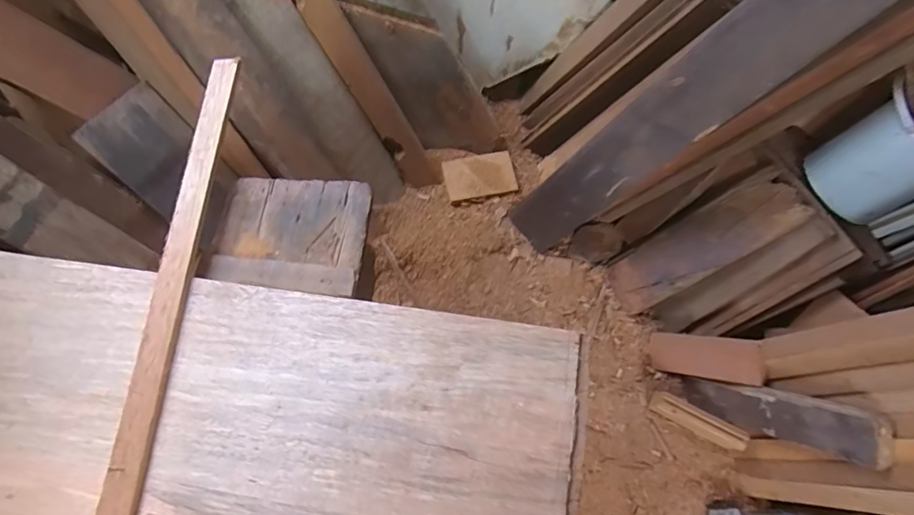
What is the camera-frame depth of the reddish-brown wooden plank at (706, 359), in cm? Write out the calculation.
Edges: (646, 351), (765, 364)
True size parallel to the image plane: about 23.6 cm
Apparent size = sqrt((765 - 646)^2 + (364 - 351)^2) = 120 px
Focal length: about 500 px
Distance from the camera = focal length * true size / apparent size = 500 * 23.6 / 120 = 98.3 cm
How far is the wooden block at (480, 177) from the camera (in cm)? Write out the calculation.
Edges: (443, 181), (514, 168)
True size parallel to the image plane: about 17.1 cm
Apparent size = sqrt((514 - 443)^2 + (181 - 168)^2) = 72 px
Distance from the camera = focal length * true size / apparent size = 500 * 17.1 / 72 = 118.8 cm
